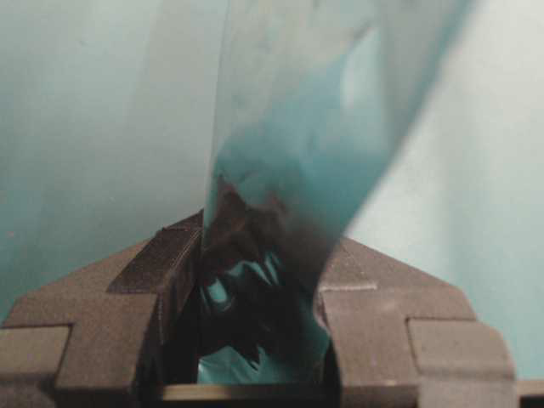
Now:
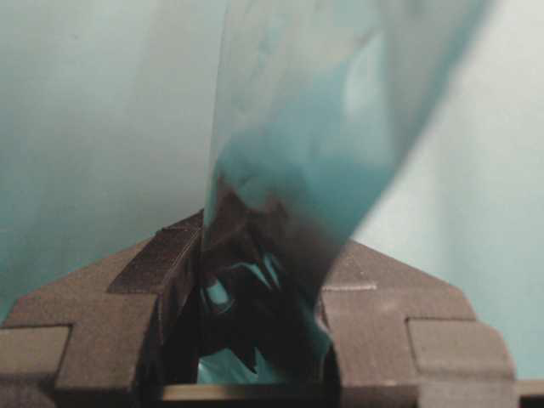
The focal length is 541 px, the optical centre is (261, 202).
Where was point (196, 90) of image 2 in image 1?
[198, 93]
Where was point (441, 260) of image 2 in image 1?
[446, 263]
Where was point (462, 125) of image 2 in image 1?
[466, 127]
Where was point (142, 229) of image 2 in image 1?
[144, 232]
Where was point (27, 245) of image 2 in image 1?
[29, 249]
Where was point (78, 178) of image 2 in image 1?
[80, 182]
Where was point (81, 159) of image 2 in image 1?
[82, 162]
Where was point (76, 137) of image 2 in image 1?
[77, 140]
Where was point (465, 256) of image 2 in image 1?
[470, 259]
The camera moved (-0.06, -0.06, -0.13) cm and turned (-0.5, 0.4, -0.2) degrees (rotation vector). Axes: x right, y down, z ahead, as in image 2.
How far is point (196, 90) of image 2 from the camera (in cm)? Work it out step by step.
In image 1: (198, 93)
Lens distortion: small
Corrected for the turn = (198, 93) rotated by (0.5, -0.4, 0.2) degrees = (194, 88)
Shift in x = 194 - 196 = -2 px, too small to triangulate
Estimated depth ≈ 20.9 cm
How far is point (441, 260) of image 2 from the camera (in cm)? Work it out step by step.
In image 1: (446, 263)
Lens distortion: small
Corrected for the turn = (446, 263) rotated by (0.5, -0.4, 0.2) degrees = (441, 259)
Shift in y = 259 - 260 = -1 px, too small to triangulate
Estimated depth ≈ 19.0 cm
